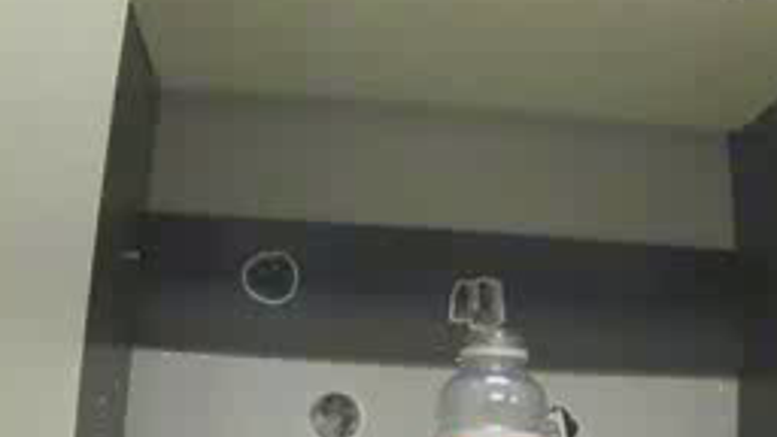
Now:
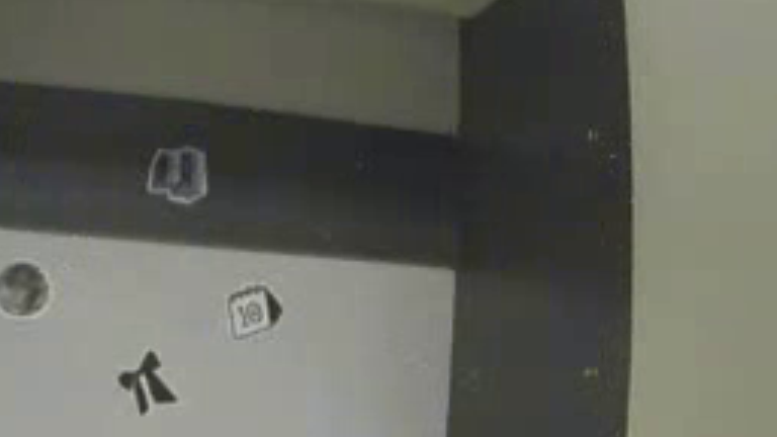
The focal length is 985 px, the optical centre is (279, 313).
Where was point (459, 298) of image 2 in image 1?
[743, 409]
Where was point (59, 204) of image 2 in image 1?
[366, 336]
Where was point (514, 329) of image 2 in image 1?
out of view
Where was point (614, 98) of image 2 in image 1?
out of view
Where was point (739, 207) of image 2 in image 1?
out of view
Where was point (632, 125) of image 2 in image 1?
out of view
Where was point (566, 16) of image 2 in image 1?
out of view
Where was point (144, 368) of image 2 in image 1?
out of view
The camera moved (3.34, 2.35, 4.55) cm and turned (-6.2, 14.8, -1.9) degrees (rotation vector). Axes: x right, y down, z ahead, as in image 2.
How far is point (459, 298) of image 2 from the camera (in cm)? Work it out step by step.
Same point in image 1: (743, 409)
Lens distortion: too large to triangulate
Depth by eye ~ 71.3 cm
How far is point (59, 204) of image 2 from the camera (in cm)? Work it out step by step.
Same point in image 1: (366, 336)
Lens distortion: too large to triangulate
Depth by eye ~ 64.7 cm
